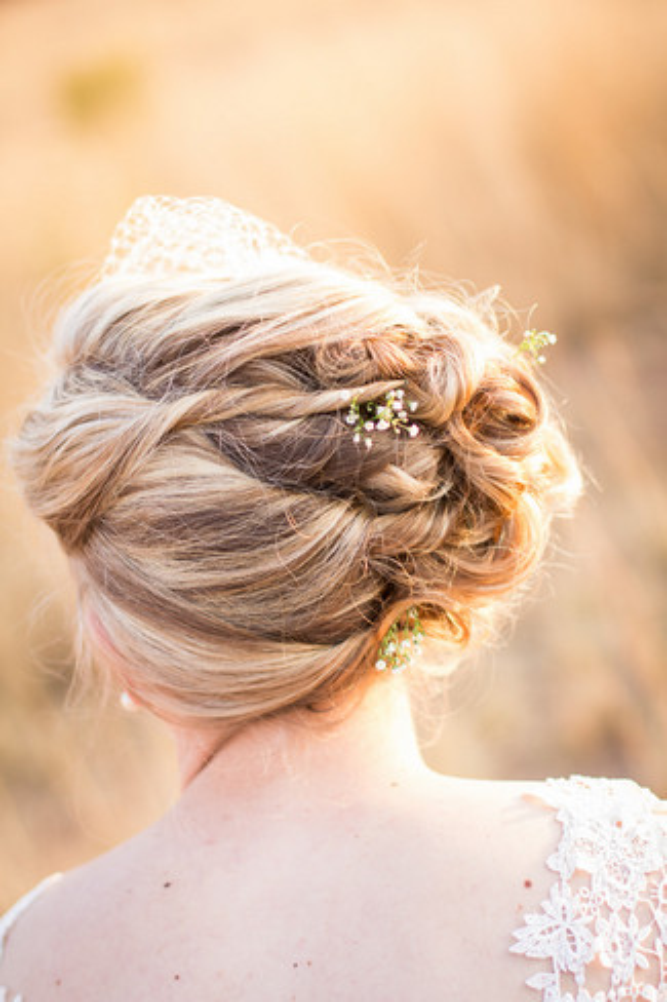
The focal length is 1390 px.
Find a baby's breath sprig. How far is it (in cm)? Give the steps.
Position in the image: (380, 415)
Opposite edges: (345, 419), (415, 409)
Span in the image = sqrt((415 - 345)^2 + (419 - 409)^2) = 71 px
True span: about 3.2 cm
Depth = focal length * true span / span in the image = 1390 * 3.2 / 71 = 62.6 cm
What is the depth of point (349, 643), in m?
0.630
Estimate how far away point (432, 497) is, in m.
0.641
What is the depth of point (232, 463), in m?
0.621
